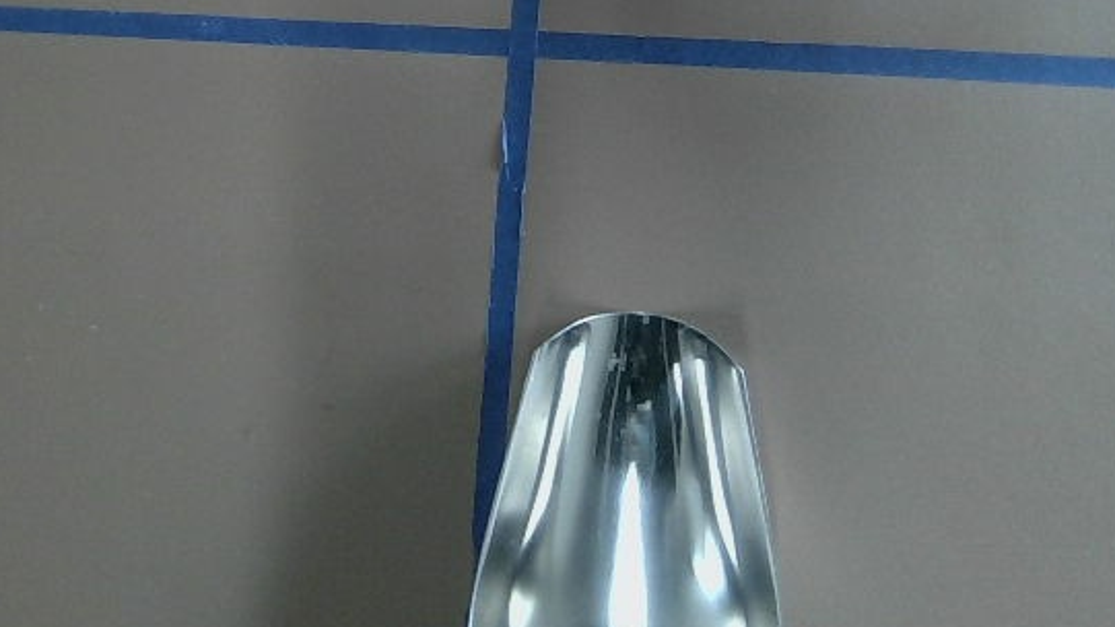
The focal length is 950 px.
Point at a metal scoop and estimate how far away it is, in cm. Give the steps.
Position in the image: (627, 510)
Endpoints: (495, 492), (765, 492)
Span in pixels = 765 − 495 = 270 px
Real span ≈ 8.9 cm
Depth = focal length × real span ÷ span in pixels = 950 × 8.9 ÷ 270 = 31.3 cm
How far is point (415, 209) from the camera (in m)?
0.35
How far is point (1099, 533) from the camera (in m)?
0.32
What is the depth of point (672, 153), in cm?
33.9
